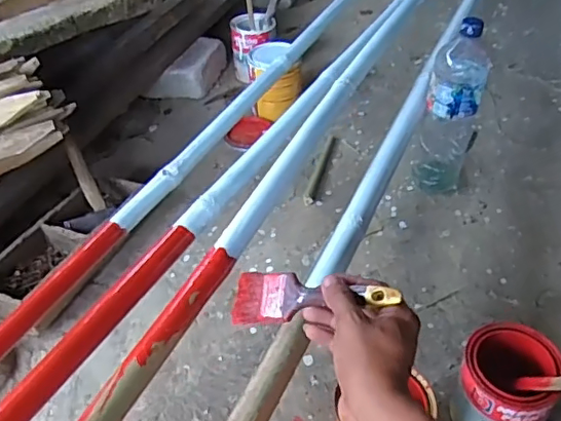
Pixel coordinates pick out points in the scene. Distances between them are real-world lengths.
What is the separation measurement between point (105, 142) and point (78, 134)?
0.17 m

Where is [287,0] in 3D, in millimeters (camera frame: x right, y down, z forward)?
(18, -552, 1517)

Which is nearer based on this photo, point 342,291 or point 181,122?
point 342,291

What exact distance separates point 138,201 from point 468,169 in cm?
61.6

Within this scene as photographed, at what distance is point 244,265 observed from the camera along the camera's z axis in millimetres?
937

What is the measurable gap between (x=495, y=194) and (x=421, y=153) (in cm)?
15.1

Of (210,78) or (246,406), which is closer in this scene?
(246,406)

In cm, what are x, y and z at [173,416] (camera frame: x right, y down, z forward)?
(-14.1, 27.0, 75.8)

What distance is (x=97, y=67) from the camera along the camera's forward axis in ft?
3.49

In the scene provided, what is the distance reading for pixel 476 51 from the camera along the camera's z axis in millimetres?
854

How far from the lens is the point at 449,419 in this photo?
73.7 cm

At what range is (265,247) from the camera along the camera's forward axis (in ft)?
3.12

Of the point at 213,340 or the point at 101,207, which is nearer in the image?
the point at 213,340

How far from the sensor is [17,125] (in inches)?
32.50

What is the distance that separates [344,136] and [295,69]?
162 mm

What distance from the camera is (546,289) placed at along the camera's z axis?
867 mm

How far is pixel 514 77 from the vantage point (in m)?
1.26

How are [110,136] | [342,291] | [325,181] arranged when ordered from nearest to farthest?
1. [342,291]
2. [325,181]
3. [110,136]

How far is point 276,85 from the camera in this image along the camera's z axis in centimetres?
112.9

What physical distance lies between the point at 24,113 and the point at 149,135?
377 mm

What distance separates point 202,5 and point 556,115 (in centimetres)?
77.6

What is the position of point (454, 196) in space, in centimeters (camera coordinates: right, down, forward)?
(30.9, -2.5, 102.6)

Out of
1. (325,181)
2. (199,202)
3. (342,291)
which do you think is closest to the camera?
(342,291)
